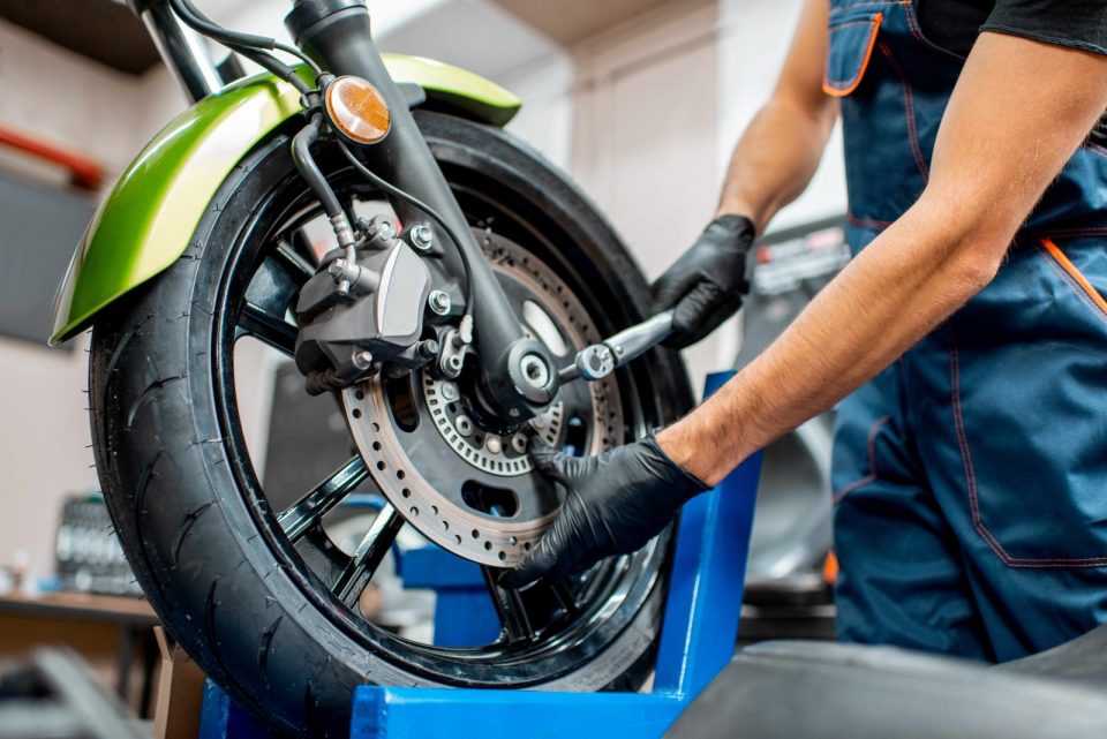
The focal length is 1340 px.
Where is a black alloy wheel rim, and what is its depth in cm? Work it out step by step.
Location: (266, 319)
Edge pixels: (262, 195), (548, 679)
Span in the image = sqrt((548 - 262)**2 + (679 - 195)**2) = 562 px
Physical span ~ 45.2 cm
Depth = focal length * physical span / span in the image = 1340 * 45.2 / 562 = 107.8 cm
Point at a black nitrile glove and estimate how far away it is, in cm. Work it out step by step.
Location: (603, 507)
Edge pixels: (499, 581), (672, 461)
Span in the image = sqrt((672 - 499)**2 + (581 - 461)**2) = 211 px
Physical span ~ 16.7 cm
Depth = focal length * physical span / span in the image = 1340 * 16.7 / 211 = 106.1 cm
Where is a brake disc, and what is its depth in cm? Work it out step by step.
Location: (474, 453)
Edge pixels: (421, 532), (571, 292)
Span in the image = sqrt((571 - 421)**2 + (532 - 292)**2) = 283 px
Physical span ~ 23.2 cm
Depth = focal length * physical span / span in the image = 1340 * 23.2 / 283 = 109.9 cm
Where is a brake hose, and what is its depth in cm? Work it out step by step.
Location: (426, 210)
Edge pixels: (336, 138), (474, 302)
Span in the image = sqrt((474 - 336)**2 + (302 - 138)**2) = 214 px
Physical span ~ 16.6 cm
Depth = focal length * physical span / span in the image = 1340 * 16.6 / 214 = 103.9 cm
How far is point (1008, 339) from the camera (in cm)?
116.9
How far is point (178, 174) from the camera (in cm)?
97.1
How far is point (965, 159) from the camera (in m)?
1.008
